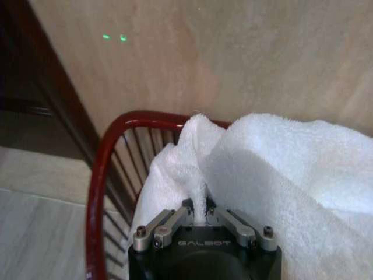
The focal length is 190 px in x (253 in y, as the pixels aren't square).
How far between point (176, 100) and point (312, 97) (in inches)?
5.74

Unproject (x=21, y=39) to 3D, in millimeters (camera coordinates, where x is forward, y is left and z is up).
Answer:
(194, 173, 80)

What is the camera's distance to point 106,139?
0.26 metres

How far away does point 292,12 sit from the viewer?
5.77 inches

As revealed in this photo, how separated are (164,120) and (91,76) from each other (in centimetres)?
9.3

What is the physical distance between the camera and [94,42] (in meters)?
0.19

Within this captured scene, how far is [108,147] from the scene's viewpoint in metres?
0.26

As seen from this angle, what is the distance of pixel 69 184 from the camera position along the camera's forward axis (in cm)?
62.8

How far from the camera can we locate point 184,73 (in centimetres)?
20.0

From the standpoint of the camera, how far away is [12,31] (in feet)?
0.62

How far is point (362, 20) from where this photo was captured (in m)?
0.14

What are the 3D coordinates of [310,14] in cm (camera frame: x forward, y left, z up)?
(14.5, -9.4, 7.4)

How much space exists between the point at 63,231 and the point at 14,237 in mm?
143

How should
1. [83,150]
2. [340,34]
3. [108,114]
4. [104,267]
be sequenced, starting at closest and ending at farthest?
1. [340,34]
2. [104,267]
3. [108,114]
4. [83,150]

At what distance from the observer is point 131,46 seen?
188 mm

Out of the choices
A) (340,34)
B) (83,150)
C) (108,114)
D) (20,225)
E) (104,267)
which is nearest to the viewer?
(340,34)

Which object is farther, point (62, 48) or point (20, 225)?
point (20, 225)

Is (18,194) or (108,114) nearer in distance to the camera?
(108,114)

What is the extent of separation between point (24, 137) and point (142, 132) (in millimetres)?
555

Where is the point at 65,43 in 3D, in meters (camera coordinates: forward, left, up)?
(0.197, 0.128, 0.078)

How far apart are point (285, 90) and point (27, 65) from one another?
0.28 metres

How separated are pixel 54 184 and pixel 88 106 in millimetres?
508

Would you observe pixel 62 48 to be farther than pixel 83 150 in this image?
No
